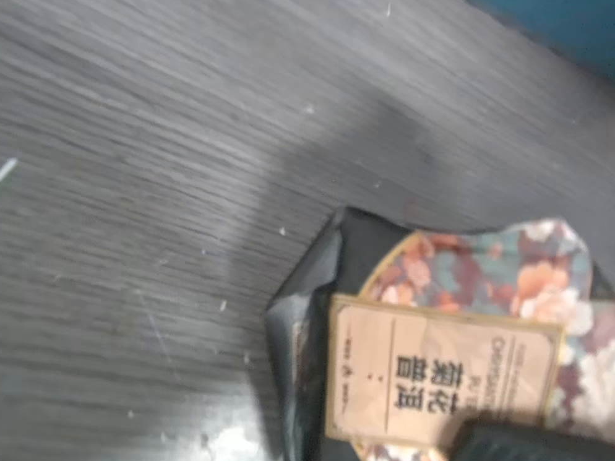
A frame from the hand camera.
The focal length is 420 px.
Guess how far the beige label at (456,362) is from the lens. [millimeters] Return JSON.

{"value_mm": 95}

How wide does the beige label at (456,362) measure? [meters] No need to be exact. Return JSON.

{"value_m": 0.03}

